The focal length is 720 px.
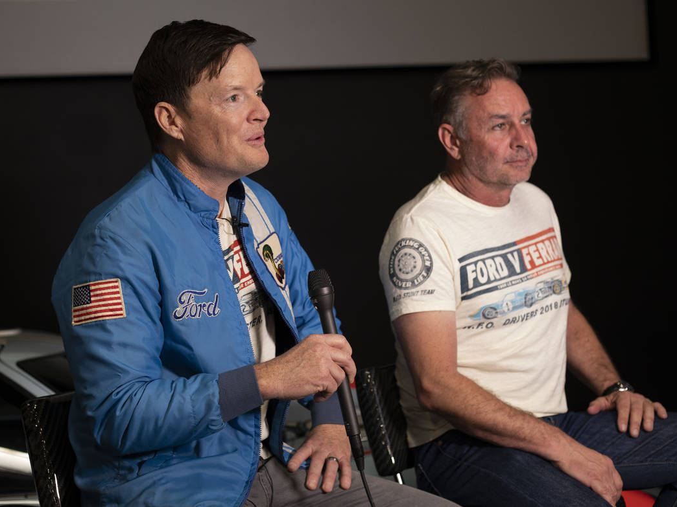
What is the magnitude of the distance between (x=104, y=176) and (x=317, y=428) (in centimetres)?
264

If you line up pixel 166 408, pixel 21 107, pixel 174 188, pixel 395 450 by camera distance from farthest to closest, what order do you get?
1. pixel 21 107
2. pixel 395 450
3. pixel 174 188
4. pixel 166 408

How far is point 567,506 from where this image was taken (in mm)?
1496

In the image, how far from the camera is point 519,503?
1.53 metres

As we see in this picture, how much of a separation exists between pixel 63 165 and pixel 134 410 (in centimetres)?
288

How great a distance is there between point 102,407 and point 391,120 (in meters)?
3.02

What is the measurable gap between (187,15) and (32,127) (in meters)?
0.99

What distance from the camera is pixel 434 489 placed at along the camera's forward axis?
1704 millimetres

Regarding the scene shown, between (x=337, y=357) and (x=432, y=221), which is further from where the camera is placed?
(x=432, y=221)

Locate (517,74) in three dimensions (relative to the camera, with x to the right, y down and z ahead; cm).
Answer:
(52, -52, 208)

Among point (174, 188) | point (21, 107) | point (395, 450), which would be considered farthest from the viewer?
point (21, 107)

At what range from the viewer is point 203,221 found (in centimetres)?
141

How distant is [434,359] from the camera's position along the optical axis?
1.67 metres

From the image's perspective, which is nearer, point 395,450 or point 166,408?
point 166,408

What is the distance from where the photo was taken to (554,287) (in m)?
1.93

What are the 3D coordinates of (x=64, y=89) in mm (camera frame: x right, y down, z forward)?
(-1405, -841, 3669)

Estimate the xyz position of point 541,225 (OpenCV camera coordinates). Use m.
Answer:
(0.57, -0.08, 2.03)

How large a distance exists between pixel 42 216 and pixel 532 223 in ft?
8.82

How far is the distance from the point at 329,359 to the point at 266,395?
0.41ft

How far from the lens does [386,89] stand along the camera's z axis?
3.93m

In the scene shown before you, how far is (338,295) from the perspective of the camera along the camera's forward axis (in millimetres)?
3998

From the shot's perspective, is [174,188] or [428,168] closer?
[174,188]

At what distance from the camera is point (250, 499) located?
1409mm
